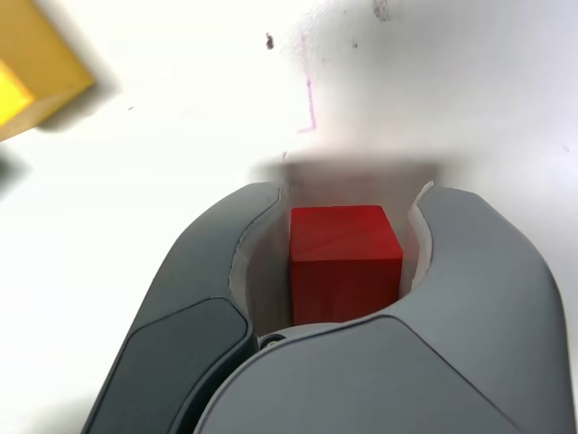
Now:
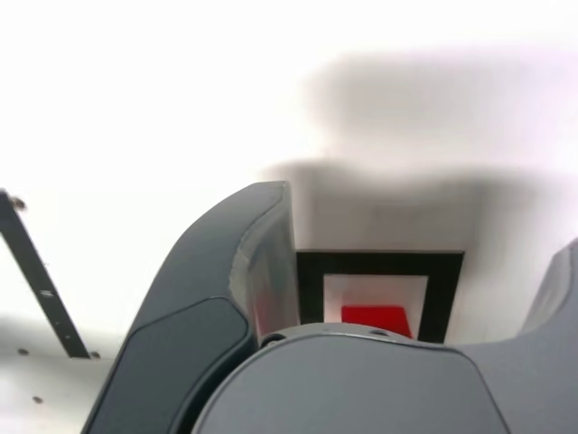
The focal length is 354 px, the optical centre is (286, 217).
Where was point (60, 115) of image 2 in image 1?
out of view
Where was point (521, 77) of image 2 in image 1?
hidden
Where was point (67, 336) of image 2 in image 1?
out of view
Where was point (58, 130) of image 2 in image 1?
out of view
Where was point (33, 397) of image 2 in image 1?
out of view
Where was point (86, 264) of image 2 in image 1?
out of view
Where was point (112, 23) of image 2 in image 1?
out of view
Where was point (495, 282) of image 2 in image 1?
out of view
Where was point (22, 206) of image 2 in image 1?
out of view
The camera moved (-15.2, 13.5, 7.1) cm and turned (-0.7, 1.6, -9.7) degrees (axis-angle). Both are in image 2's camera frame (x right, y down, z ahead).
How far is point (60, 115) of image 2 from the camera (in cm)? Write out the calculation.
Match in image 1: out of view, so can't triangulate
Estimated depth ≈ 18.3 cm
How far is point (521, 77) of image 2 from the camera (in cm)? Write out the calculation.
Match in image 1: hidden, so can't triangulate
Estimated depth ≈ 15.2 cm
